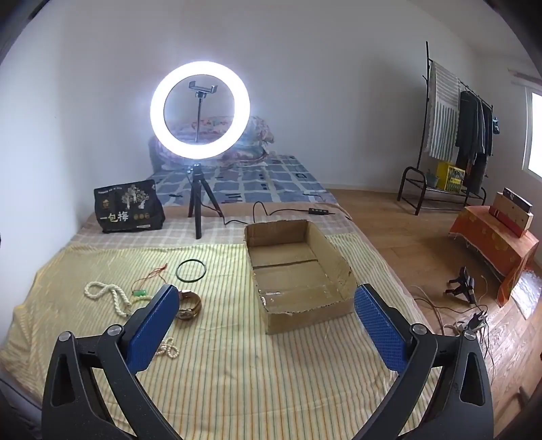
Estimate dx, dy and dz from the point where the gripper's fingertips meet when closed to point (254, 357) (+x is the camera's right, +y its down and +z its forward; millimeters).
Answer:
(-20, 164, 141)

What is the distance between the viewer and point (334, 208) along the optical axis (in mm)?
754

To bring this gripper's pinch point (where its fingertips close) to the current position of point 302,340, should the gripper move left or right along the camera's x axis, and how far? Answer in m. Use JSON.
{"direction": "right", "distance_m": 0.057}

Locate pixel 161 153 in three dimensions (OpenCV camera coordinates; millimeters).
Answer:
(-660, -446, 1132)

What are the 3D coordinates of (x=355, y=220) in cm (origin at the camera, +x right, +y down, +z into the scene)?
(63.1, -3.2, 139.1)

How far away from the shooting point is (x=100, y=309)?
298mm

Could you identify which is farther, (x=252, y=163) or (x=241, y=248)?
(x=252, y=163)

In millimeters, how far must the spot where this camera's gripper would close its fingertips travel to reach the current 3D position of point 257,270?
316

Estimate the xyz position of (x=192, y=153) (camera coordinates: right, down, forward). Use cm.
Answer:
(-19.4, -18.8, 50.0)

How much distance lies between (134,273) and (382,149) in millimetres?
2150

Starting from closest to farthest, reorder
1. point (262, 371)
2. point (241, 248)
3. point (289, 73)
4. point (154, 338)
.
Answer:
point (154, 338)
point (262, 371)
point (241, 248)
point (289, 73)

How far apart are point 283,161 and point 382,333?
1.500 metres

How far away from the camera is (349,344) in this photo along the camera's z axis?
0.936 ft

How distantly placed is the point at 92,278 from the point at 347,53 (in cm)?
217.2

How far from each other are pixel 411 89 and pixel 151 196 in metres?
2.370

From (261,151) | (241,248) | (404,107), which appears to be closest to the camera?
(241,248)

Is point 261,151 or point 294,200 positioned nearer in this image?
point 294,200

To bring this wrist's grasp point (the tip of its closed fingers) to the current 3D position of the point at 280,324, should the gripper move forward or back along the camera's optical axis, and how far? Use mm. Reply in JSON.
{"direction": "forward", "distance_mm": 167}

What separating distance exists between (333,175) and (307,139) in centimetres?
43.3

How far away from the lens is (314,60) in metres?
1.306

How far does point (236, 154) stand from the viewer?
1.245 meters

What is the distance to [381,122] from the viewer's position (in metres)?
1.595

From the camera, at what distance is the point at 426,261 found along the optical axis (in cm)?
96.7

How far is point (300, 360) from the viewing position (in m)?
0.265

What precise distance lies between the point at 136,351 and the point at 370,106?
2.107 metres

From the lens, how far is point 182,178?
106.2 cm

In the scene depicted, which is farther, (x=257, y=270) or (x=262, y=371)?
(x=257, y=270)
